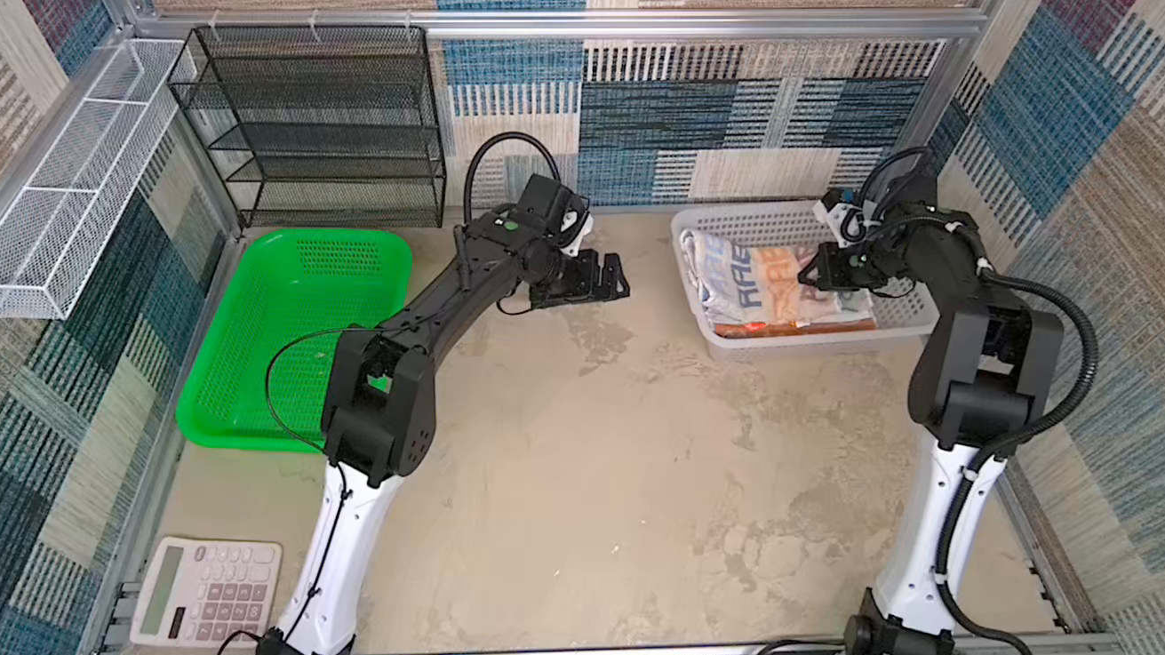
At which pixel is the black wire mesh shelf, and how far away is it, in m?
(369, 149), 1.156 m
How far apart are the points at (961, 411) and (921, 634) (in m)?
0.23
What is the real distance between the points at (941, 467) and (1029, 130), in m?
0.53
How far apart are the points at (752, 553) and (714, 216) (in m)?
0.50
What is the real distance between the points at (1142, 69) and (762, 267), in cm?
48.7
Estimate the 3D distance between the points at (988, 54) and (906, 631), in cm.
79.2
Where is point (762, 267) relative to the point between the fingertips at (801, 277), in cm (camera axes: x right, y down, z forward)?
-5.7, -1.7, 1.1
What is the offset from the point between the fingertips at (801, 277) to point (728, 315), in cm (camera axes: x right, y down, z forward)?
-12.5, 5.5, -4.5
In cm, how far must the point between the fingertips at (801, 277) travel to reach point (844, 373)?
15.7
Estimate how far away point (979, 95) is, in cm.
99.1
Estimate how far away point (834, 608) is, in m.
0.81
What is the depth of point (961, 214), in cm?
78.5
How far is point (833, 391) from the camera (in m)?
1.00
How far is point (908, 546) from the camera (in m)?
0.65
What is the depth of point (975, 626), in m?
0.65
